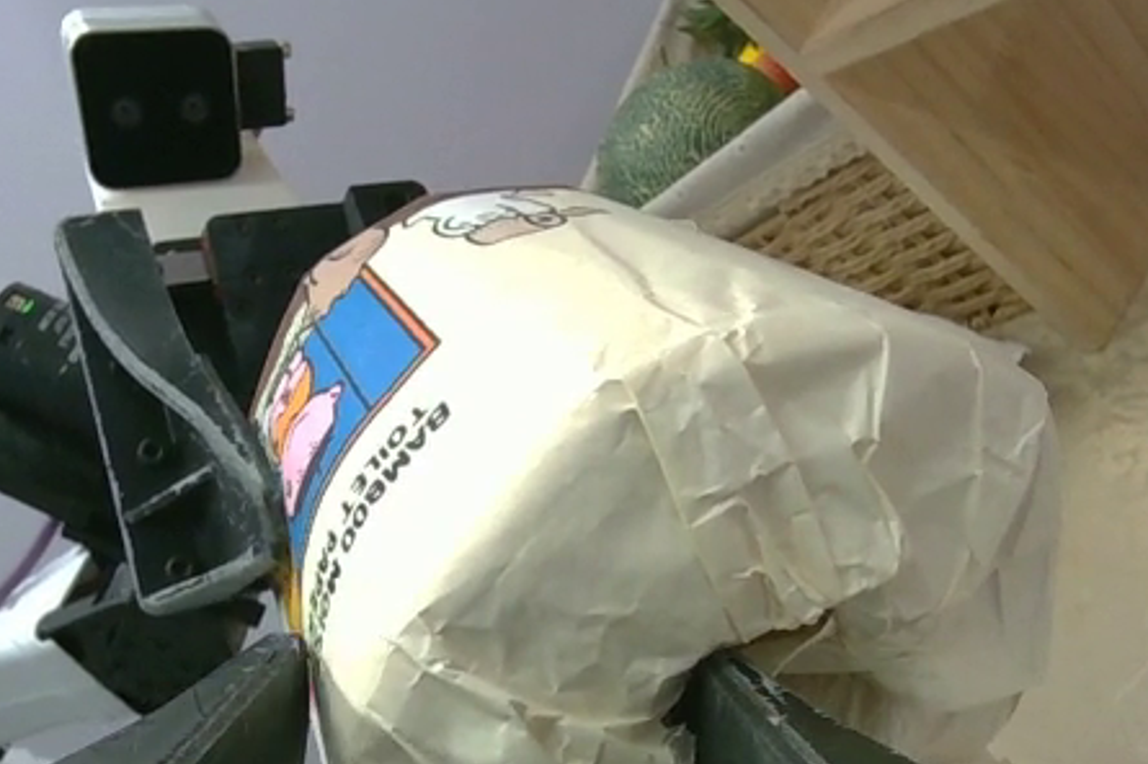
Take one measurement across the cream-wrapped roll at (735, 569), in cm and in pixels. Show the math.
Physical size ≈ 9.7 cm
Endpoints: (314, 653), (1053, 507)
Size in the image = √((1053 - 314)² + (653 - 507)²) = 753 px
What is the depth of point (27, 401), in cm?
31.6
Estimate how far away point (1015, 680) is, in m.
0.138
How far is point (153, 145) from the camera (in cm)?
27.6
